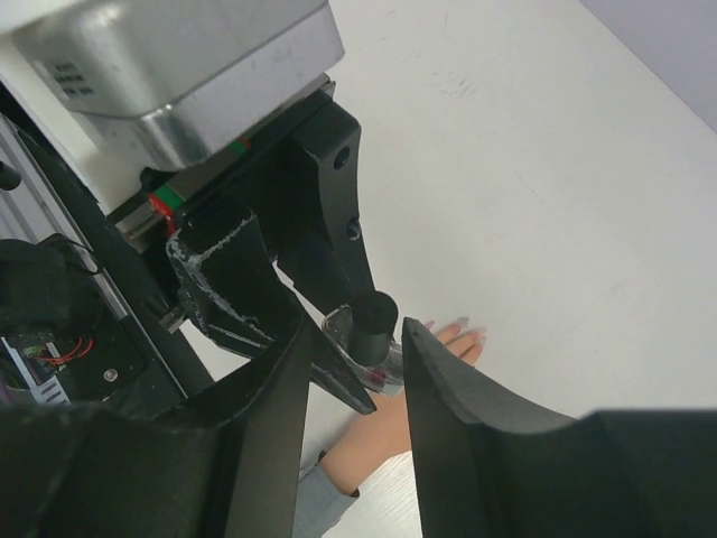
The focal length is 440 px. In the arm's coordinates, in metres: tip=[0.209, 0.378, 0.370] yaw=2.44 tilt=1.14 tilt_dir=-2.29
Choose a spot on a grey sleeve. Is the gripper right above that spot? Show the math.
Grey sleeve: pixel (322, 503)
Going straight down, the gripper lands at: (355, 326)
Gap right in the picture ≈ -0.025 m
Gap up in the picture ≈ -0.126 m
Picture right, in the arm's axes = (cos(yaw), sin(yaw)) = (cos(2.44), sin(2.44)) = (-0.764, 0.645)
Picture up, in the arm's axes = (-sin(yaw), cos(yaw)) = (-0.645, -0.764)
Move = gap right × picture right + gap up × picture up = -0.025 × (-0.764, 0.645) + (-0.126) × (-0.645, -0.764) = (0.100, 0.080) m
Target = tip + move = (0.209, 0.378) + (0.100, 0.080) = (0.309, 0.458) m
Distance to move = √(0.100² + 0.080²) = 0.128 m
Lined up (within 0.02 m)? 0.128 ≥ 0.02, so no
